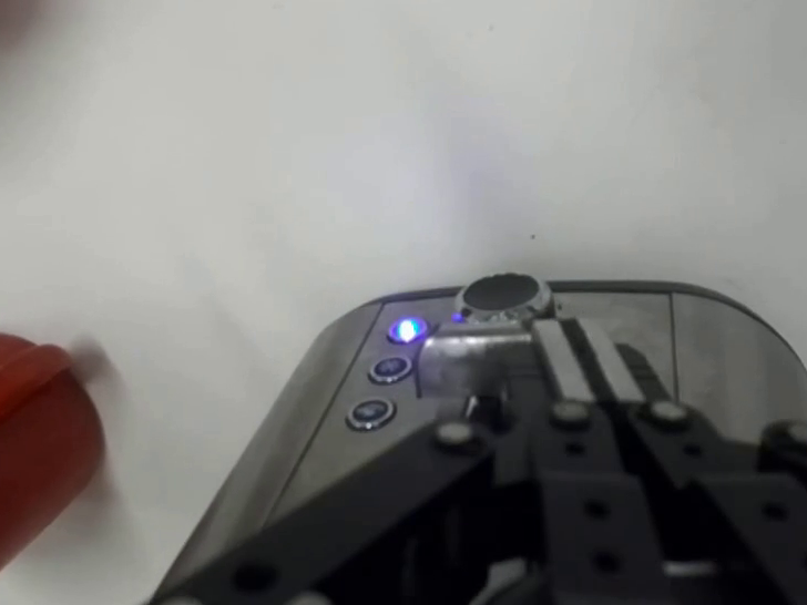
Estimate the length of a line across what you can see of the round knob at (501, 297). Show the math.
Physical size ≈ 2.3 cm
Edge pixels: (456, 299), (551, 295)
Size in the image = √((551 - 456)² + (299 - 295)²) = 95 px
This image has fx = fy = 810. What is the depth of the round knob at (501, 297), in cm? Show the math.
Distance from the camera = focal length × physical size / size in the image = 810 × 2.3 / 95 = 19.6 cm
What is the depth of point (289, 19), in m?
0.248
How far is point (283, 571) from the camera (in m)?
0.093
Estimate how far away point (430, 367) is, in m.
0.189
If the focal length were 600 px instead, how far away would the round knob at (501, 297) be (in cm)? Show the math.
Distance from the camera = focal length × physical size / size in the image = 600 × 2.3 / 95 = 14.5 cm
